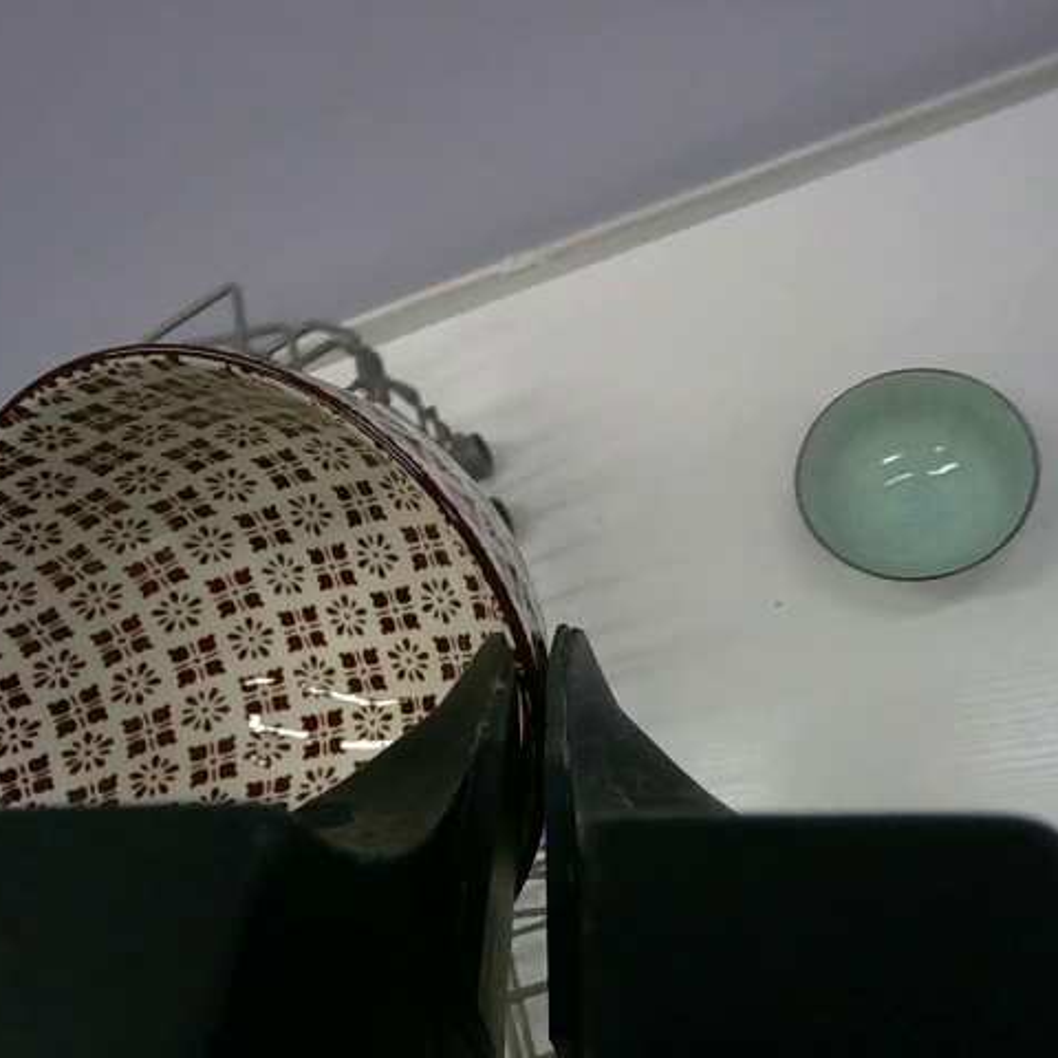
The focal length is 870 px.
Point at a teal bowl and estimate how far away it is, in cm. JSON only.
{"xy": [915, 463], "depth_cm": 45.2}
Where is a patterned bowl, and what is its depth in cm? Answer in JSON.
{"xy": [221, 578], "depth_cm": 18.0}
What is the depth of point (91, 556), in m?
0.168
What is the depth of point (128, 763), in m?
0.171
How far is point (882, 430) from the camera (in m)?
0.456
